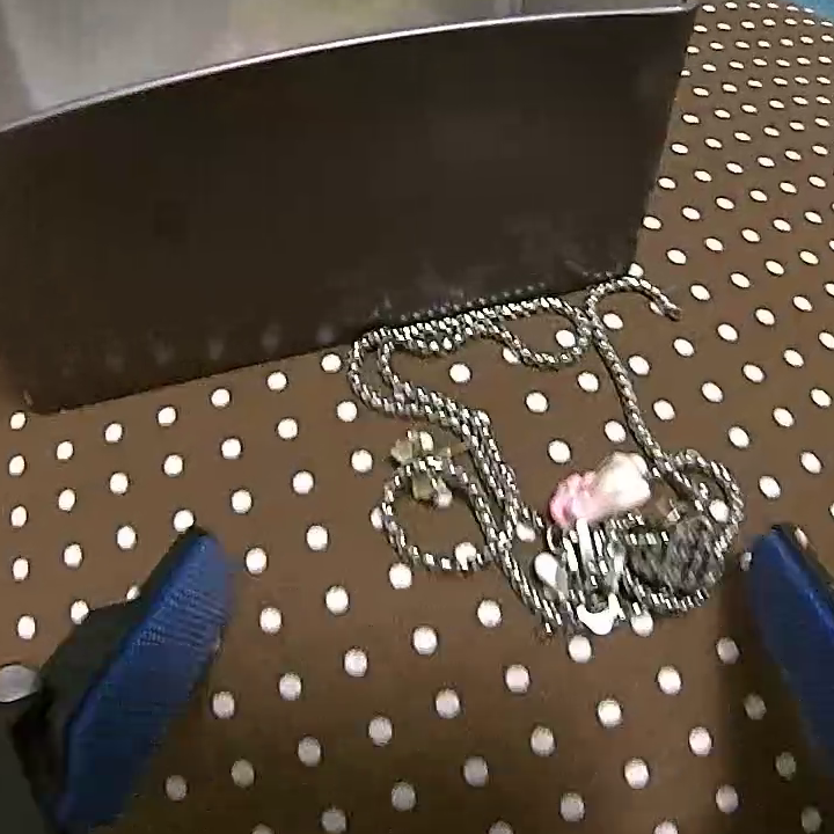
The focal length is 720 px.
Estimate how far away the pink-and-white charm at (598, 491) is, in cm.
12.5
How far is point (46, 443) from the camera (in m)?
0.13
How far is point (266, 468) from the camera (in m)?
0.13
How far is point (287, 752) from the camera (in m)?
0.10
